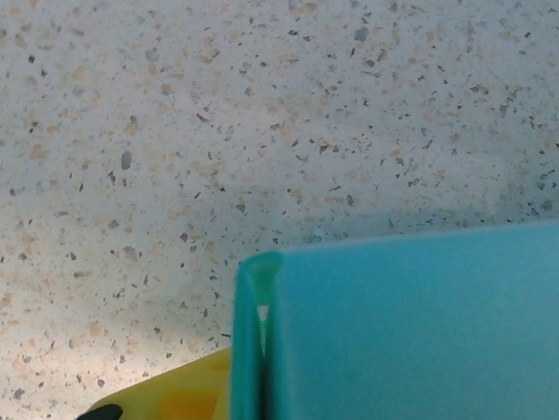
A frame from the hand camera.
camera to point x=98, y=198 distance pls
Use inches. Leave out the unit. 4.7
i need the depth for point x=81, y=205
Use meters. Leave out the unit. 0.118
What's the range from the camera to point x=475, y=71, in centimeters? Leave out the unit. 13.4
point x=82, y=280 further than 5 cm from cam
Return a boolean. true
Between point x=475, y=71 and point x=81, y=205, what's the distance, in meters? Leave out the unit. 0.135
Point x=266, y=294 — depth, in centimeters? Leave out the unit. 12.4
